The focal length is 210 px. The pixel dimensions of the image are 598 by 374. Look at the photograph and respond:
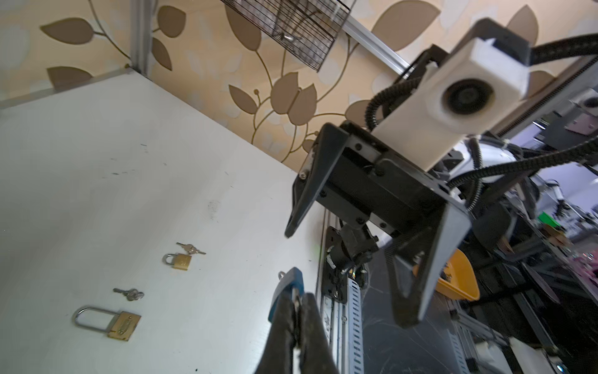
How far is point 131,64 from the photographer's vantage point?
649 millimetres

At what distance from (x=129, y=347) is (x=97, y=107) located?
1.621ft

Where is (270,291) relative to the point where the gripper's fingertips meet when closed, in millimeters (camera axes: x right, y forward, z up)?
(-58, 340, -152)

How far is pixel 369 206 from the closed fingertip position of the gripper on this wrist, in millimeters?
113

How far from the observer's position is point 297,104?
0.683 m

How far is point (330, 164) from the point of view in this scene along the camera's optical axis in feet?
0.444

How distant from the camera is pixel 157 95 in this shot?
615 millimetres

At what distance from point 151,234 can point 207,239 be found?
0.097 m

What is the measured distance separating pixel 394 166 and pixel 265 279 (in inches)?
15.03

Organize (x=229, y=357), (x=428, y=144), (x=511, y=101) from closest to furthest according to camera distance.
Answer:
(x=511, y=101)
(x=428, y=144)
(x=229, y=357)

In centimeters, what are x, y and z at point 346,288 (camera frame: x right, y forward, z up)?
(12.2, 52.7, -23.9)

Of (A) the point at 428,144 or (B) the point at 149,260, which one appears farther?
(B) the point at 149,260

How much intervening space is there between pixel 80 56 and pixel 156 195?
396 millimetres

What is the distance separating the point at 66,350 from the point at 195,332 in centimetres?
14.8

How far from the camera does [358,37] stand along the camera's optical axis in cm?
51.4

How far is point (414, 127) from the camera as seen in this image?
14.4cm

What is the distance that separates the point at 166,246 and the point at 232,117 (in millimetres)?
488

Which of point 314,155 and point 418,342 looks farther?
point 418,342

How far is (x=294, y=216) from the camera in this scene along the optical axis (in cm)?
13.8

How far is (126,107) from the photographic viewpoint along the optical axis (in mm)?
531

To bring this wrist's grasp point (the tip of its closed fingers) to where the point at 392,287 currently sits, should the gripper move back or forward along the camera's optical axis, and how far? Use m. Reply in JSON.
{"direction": "forward", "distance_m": 0.053}

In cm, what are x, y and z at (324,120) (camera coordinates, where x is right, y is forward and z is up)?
(8.8, 69.8, 20.9)

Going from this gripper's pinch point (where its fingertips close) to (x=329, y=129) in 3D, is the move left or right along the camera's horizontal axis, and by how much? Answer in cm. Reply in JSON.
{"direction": "right", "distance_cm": 2.3}

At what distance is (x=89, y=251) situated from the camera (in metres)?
0.328

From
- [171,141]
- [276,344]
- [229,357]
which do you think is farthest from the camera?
[171,141]

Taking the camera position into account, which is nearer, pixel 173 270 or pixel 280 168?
pixel 173 270

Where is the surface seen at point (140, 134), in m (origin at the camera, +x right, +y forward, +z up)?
(-0.383, 0.504, 0.119)
